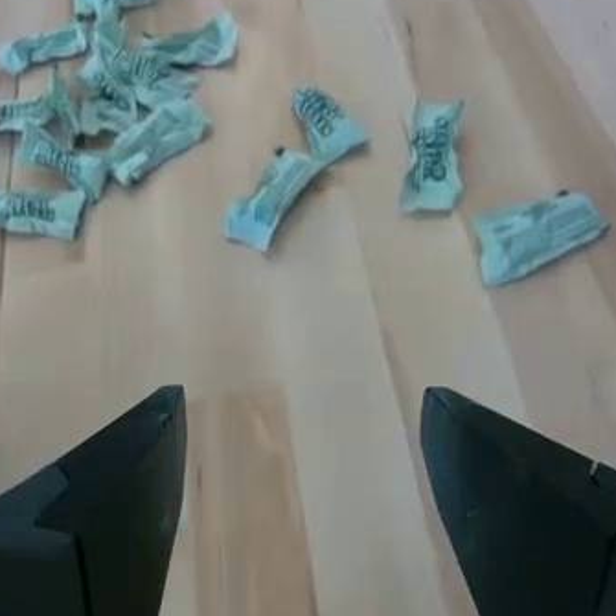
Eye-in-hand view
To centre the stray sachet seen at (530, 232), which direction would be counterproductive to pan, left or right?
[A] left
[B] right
A
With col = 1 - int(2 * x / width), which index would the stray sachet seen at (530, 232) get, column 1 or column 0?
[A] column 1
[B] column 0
B
